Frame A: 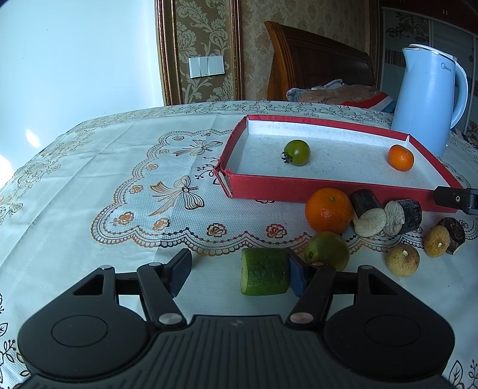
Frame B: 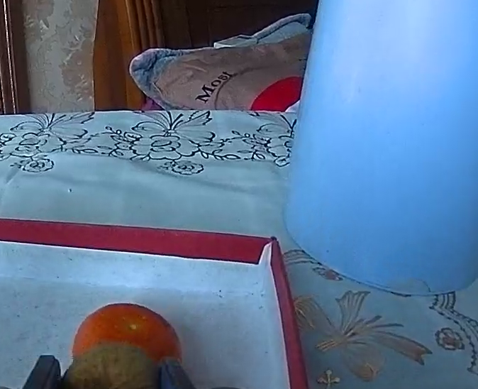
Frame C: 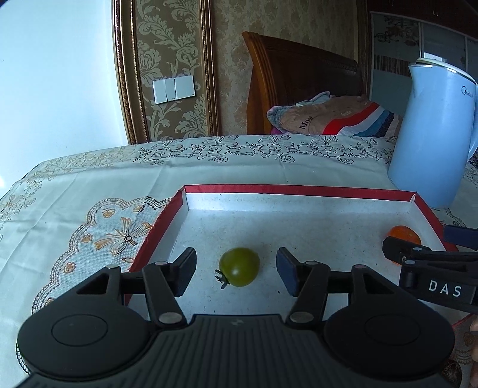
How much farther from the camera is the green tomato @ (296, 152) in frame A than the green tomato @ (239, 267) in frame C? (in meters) 0.091 metres
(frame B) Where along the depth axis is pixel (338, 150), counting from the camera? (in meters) approximately 0.300 metres
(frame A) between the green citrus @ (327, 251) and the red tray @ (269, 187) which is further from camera the red tray
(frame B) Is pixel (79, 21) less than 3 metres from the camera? yes
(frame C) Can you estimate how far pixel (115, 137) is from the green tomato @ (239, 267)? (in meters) approximately 0.752 metres
